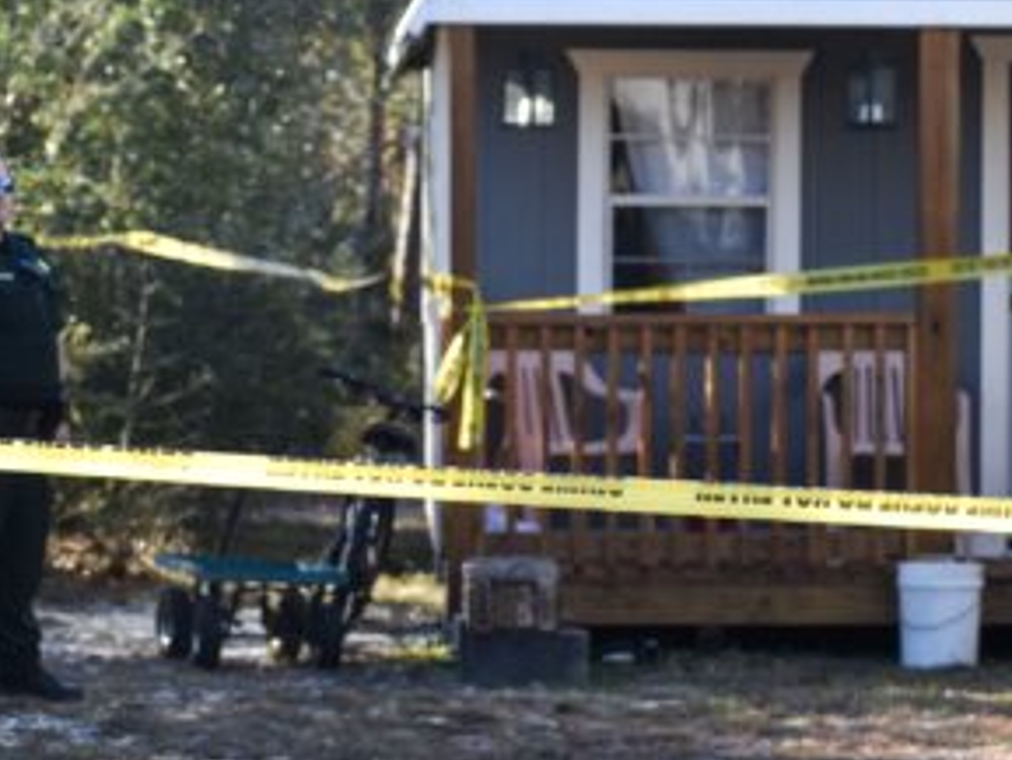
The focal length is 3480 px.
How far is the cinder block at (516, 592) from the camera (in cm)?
1221.9
